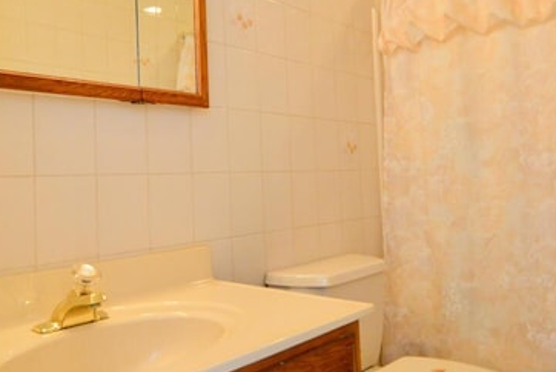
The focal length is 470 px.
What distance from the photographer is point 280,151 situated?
4.93ft

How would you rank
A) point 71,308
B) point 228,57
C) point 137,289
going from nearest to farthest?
point 71,308 → point 137,289 → point 228,57

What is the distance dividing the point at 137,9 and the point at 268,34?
1.38ft

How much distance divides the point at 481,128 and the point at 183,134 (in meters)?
0.99

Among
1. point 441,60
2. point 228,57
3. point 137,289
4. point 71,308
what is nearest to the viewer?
point 71,308

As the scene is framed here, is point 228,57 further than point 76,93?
Yes

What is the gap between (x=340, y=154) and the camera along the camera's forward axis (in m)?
1.72

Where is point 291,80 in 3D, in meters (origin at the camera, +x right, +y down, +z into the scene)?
(0.05, -0.34, 1.55)

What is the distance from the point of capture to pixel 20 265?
39.1 inches

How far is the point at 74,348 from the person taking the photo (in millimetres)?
890

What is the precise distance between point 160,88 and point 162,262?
1.38 ft

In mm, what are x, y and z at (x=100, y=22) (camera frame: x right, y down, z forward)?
(-387, -363, 1142)

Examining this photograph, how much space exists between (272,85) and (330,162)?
358 mm

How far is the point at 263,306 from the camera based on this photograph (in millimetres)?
956

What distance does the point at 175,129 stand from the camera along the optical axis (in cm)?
125

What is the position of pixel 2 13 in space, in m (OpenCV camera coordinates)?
(-0.52, -0.33, 1.01)

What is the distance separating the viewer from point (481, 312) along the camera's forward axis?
1540mm

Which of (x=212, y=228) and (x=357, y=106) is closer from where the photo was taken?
(x=212, y=228)

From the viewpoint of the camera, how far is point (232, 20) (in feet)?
4.56

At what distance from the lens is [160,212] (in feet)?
3.94

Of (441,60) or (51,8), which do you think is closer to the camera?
(51,8)

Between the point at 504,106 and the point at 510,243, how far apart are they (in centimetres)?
46

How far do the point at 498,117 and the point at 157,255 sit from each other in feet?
3.80
